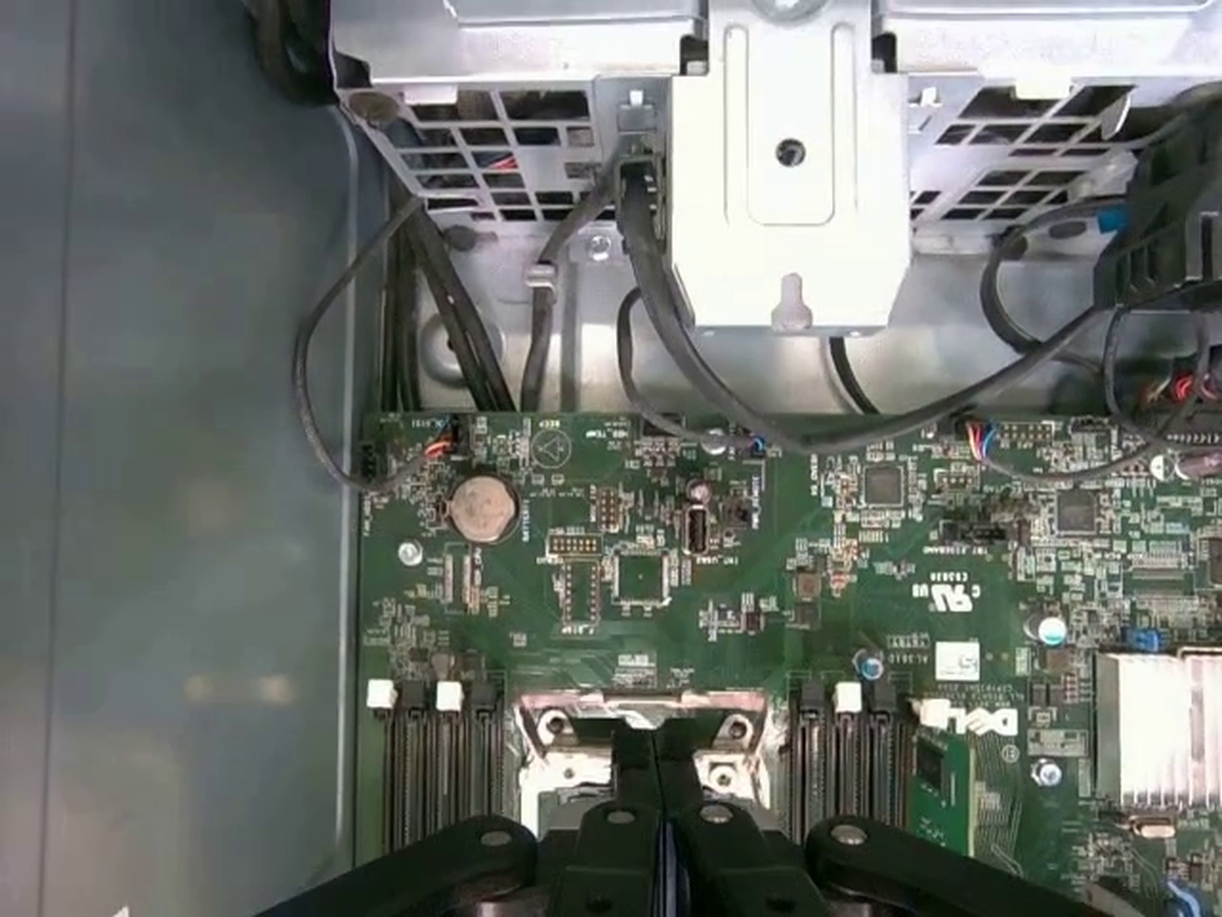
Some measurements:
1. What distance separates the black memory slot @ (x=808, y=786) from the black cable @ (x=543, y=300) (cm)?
17.4
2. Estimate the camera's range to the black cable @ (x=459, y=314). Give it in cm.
24.7
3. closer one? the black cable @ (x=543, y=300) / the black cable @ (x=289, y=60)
black cable @ (x=289, y=60)
